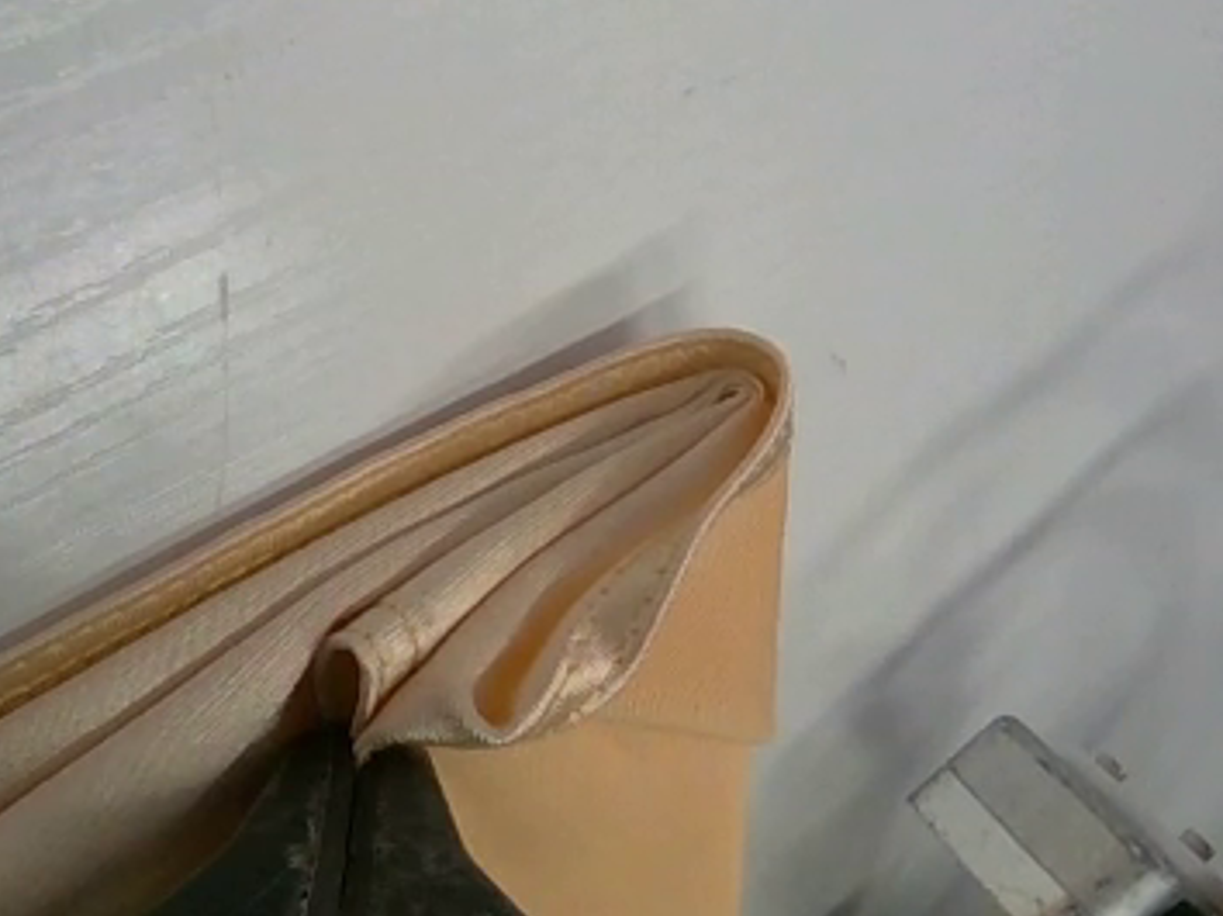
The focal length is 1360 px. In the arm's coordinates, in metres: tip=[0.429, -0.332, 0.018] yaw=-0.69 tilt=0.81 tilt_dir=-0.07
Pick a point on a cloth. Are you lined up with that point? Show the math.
Cloth: at (530, 592)
Going straight down, the gripper lands at: (321, 732)
Offset right in the picture ≈ 0.019 m
Offset up in the picture ≈ 0.017 m
Picture right, in the arm's axes = (cos(yaw), sin(yaw)) = (cos(-0.69), sin(-0.69)) = (0.771, -0.637)
Picture up, in the arm's axes = (-sin(yaw), cos(yaw)) = (0.637, 0.771)
Move = offset right * picture right + offset up * picture up = 0.019 * (0.771, -0.637) + 0.017 * (0.637, 0.771) = (0.025, 0.001) m
Goal = tip + move = (0.429, -0.332) + (0.025, 0.001) = (0.454, -0.331) m
Distance to move = sqrt(0.025^2 + 0.001^2) = 0.025 m
Lined up (within 0.02 m)? 0.025 >= 0.02, so no
